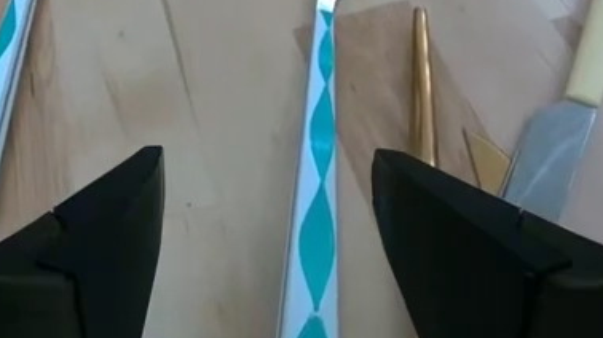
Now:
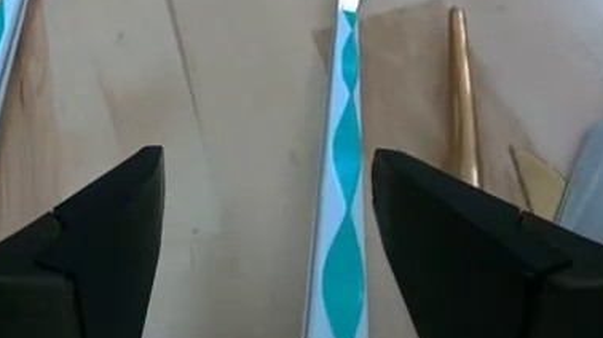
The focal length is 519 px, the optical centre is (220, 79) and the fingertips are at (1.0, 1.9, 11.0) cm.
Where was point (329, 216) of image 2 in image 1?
[305, 189]
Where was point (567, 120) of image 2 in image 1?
[513, 106]
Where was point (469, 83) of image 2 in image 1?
[429, 75]
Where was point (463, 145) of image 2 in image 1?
[423, 129]
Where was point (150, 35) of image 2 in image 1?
[148, 33]
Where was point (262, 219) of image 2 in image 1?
[248, 194]
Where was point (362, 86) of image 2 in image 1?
[337, 77]
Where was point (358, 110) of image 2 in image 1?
[332, 98]
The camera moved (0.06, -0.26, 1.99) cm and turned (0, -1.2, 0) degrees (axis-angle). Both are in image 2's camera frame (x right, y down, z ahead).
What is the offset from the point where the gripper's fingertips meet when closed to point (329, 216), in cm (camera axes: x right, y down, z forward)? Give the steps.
In image 1: (305, 189)
Lens distortion: small
Corrected for the turn = (305, 189) rotated by (0, 1.2, 0) degrees = (316, 189)
Disparity in y = 189 − 216 = -27 px
Pixels from centre = 189 − 79 = 110 px
Depth = (focal length × move down − pixels from centre × move ahead) ÷ disparity = (519 × (-0.26) − 110 × 1.99) ÷ (-27) = (-134.94 − 218.9) ÷ (-27) = -353.84 ÷ (-27) = 13.1 cm
Right of the camera = (x − centre x) × depth ÷ focal length = (329 − 220) × 13.1 ÷ 519 = 2.8 cm
Down from the camera = (y − centre y) × depth ÷ focal length = (216 − 79) × 13.1 ÷ 519 = 3.5 cm
Offset = (right, down, depth) − fingertips = (2.8, 3.5, 13.1) − (1.0, 1.9, 11.0) = (1.8, 1.6, 2.1) cm
Would closing now pinch that exact spot? no
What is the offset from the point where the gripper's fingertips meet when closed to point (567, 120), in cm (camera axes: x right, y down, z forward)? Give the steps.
In image 1: (513, 106)
Lens distortion: small
Corrected for the turn = (513, 106) rotated by (0, 1.2, 0) degrees = (528, 106)
Disparity in x = 528 − 567 = -39 px
Pixels from centre = 528 − 220 = 308 px
Depth = (focal length × move right − pixels from centre × move ahead) ÷ disparity = (519 × 0.06 − 308 × 1.99) ÷ (-39) = (31.14 − 612.92) ÷ (-39) = -581.78 ÷ (-39) = 14.9 cm
Right of the camera = (x − centre x) × depth ÷ focal length = (567 − 220) × 14.9 ÷ 519 = 10.0 cm
Down from the camera = (y − centre y) × depth ÷ focal length = (120 − 79) × 14.9 ÷ 519 = 1.2 cm
Offset = (right, down, depth) − fingertips = (10.0, 1.2, 14.9) − (1.0, 1.9, 11.0) = (9.0, -0.7, 3.9) cm
Would closing now pinch that exact spot? no
